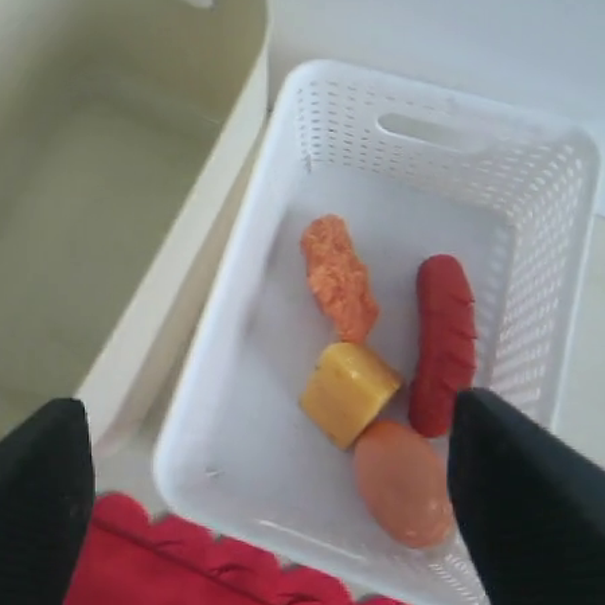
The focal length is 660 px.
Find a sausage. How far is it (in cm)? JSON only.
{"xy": [445, 339], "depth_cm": 33.7}
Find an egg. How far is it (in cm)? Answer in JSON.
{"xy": [405, 483], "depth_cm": 30.6}
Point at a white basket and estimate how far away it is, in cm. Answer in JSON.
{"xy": [266, 412], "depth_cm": 34.8}
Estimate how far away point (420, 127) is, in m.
0.336
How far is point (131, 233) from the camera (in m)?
0.385
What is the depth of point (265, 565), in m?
0.323
